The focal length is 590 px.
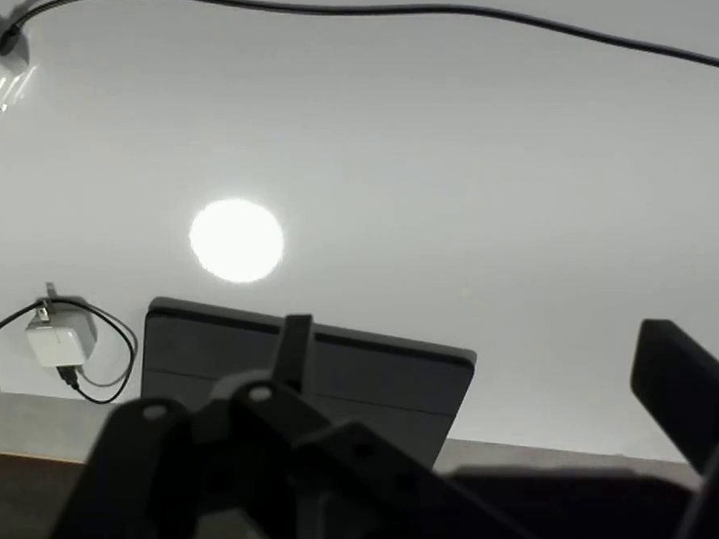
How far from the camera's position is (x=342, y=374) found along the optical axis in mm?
562

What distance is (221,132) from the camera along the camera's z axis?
1.467 ft

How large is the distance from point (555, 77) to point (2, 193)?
1.418 ft

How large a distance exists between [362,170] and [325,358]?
0.184 metres

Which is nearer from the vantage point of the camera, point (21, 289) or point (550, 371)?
point (21, 289)

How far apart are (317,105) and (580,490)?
385 mm

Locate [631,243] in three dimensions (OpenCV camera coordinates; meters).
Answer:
(0.235, -0.023, 0.508)

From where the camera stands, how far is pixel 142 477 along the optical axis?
0.091m

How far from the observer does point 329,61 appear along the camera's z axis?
42.1 centimetres

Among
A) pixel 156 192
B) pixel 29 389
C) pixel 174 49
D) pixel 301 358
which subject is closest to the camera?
pixel 301 358

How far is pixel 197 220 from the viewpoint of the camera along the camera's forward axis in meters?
0.486

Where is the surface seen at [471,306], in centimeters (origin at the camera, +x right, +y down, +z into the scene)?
(10.2, 3.4, 54.0)

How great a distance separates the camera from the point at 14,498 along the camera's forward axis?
1.729 metres

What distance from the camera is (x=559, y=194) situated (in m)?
0.482

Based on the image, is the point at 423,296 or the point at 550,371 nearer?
the point at 423,296

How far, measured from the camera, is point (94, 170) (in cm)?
46.2

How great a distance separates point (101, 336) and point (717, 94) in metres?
0.547

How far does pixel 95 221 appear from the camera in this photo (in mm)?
485

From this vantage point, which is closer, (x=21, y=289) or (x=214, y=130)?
(x=214, y=130)

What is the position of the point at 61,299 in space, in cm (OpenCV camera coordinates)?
(-25.9, 2.6, 52.4)

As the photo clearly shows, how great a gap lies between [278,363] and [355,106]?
1.118 feet

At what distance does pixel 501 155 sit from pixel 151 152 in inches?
10.58

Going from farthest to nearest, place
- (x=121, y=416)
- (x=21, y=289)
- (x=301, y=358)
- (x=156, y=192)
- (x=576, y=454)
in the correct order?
(x=576, y=454), (x=21, y=289), (x=156, y=192), (x=301, y=358), (x=121, y=416)
